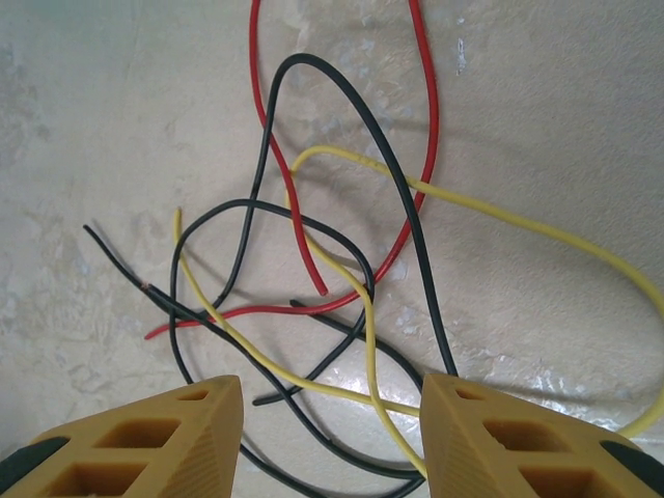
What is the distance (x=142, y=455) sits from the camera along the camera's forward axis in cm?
6.1

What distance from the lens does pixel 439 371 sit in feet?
0.501

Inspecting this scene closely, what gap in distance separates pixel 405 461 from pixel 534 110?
0.452 feet

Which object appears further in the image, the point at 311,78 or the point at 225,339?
the point at 225,339

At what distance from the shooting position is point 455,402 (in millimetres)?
77

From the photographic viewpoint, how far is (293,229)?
18.3cm

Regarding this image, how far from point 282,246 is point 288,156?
40mm

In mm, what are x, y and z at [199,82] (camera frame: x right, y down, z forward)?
(-66, -84, 207)

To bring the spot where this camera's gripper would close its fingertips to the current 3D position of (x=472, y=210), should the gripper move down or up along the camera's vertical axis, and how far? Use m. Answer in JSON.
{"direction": "up", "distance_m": 0.047}

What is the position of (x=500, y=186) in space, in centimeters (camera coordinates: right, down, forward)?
(5.8, -2.0, 13.8)

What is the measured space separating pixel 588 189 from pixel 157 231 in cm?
20.7

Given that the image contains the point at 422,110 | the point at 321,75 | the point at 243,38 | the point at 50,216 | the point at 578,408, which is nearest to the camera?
the point at 578,408

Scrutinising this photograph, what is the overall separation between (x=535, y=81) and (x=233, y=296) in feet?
0.512

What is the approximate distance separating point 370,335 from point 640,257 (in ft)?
0.294

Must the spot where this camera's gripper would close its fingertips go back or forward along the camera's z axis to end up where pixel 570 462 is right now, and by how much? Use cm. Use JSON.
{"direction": "back", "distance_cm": 3.4}

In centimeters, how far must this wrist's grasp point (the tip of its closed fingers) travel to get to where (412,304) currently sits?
7.1

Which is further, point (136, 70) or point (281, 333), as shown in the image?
point (136, 70)

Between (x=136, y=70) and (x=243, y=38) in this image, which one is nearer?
(x=243, y=38)

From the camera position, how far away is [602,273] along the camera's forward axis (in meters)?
0.125

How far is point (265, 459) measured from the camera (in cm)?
19.9

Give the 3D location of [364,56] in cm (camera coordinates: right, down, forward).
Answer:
(1.4, -7.5, 16.0)

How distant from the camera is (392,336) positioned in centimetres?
16.1

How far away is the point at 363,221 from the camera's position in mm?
165

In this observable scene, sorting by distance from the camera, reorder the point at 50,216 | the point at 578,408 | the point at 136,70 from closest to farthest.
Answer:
the point at 578,408 < the point at 136,70 < the point at 50,216

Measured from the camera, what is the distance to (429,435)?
0.088m

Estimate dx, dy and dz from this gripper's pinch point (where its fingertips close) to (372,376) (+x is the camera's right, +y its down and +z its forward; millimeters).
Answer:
(16, 16, 63)

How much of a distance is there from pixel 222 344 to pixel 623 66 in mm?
197
